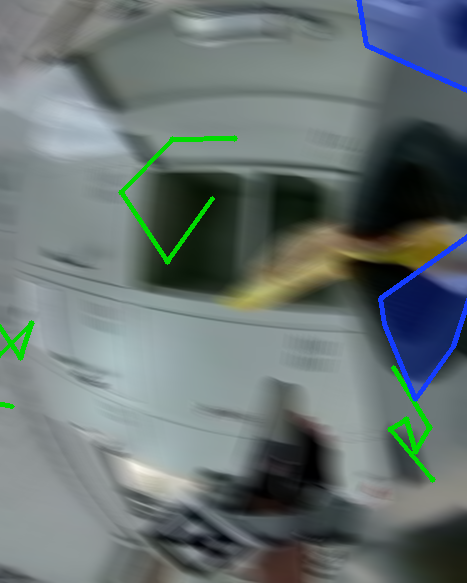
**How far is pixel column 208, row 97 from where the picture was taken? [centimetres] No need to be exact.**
16 centimeters

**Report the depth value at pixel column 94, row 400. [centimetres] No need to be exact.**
48 centimeters

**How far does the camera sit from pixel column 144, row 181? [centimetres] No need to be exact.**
32 centimeters

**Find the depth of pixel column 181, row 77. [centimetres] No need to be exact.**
13 centimeters

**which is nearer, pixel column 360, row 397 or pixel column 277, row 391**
pixel column 277, row 391

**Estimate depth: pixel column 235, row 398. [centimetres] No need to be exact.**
40 centimeters

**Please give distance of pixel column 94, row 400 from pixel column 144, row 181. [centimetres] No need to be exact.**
60 centimeters

